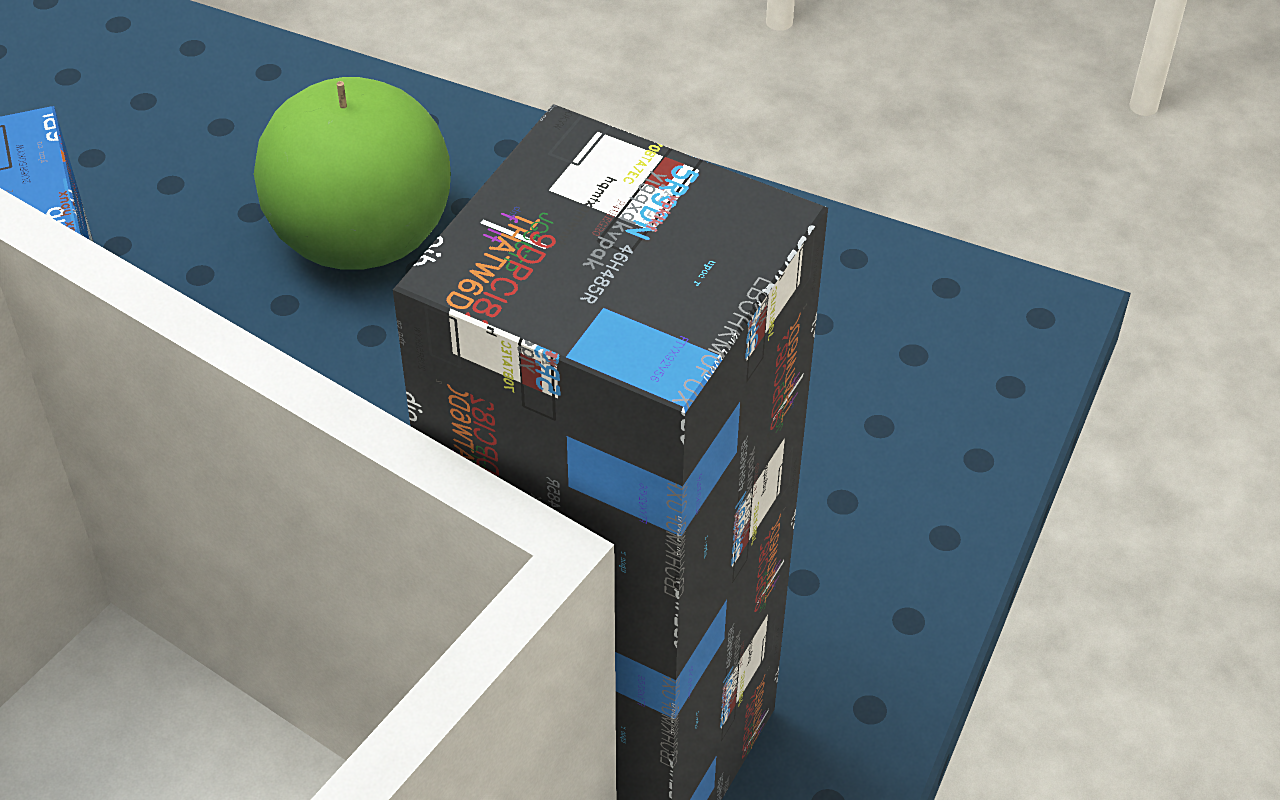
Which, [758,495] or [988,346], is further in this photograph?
[988,346]

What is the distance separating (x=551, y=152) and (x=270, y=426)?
95mm

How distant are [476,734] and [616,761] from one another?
0.114 meters

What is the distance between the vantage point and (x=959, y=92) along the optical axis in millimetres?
2008

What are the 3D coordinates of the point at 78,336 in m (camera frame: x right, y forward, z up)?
(-0.143, 0.510, 0.016)

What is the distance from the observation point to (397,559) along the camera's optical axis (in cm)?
48.2

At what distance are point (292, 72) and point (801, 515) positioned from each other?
292 mm

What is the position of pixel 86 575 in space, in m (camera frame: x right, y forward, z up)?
(-0.169, 0.613, -0.054)

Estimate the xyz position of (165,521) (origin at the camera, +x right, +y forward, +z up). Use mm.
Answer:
(-132, 557, -34)

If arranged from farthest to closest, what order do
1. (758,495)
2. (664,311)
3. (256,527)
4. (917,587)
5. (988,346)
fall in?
(988,346)
(917,587)
(256,527)
(758,495)
(664,311)

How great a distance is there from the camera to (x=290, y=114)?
2.277ft

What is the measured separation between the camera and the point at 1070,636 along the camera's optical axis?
159.1 cm

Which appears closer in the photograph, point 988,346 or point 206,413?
point 206,413

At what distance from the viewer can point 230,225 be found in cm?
74.3

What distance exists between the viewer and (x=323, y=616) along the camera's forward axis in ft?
1.749

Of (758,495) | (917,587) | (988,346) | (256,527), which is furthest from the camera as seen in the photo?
(988,346)

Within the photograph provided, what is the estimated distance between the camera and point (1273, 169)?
76.30 inches

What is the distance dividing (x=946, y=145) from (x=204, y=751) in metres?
1.470

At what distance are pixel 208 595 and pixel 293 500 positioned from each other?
93 mm

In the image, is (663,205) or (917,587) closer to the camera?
(663,205)

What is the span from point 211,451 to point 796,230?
16.6 cm

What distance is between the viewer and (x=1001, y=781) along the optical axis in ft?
4.943

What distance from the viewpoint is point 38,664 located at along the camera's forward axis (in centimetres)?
61.3
